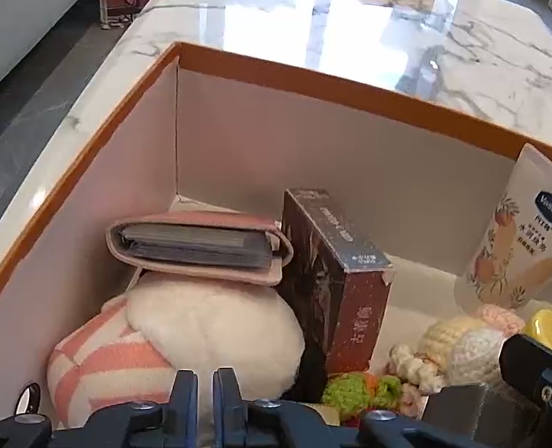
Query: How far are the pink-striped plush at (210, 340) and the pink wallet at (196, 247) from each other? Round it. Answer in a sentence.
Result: The direct distance between the pink-striped plush at (210, 340) and the pink wallet at (196, 247) works out to 4 cm.
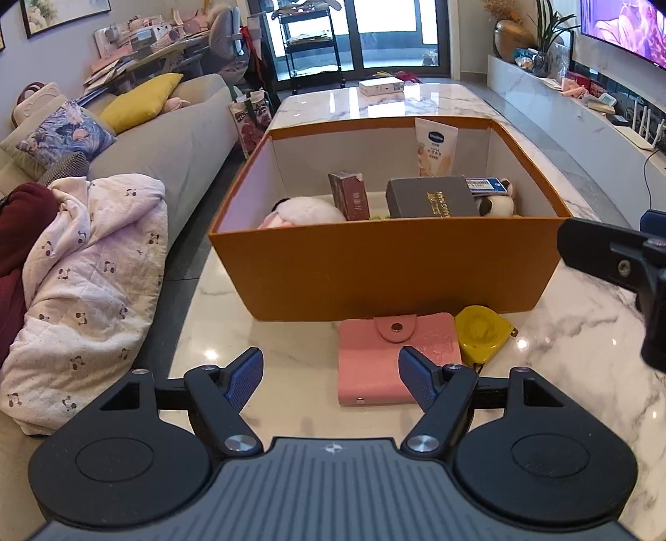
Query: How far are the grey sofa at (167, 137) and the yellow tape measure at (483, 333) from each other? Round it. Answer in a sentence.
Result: The direct distance between the grey sofa at (167, 137) and the yellow tape measure at (483, 333) works out to 112 cm.
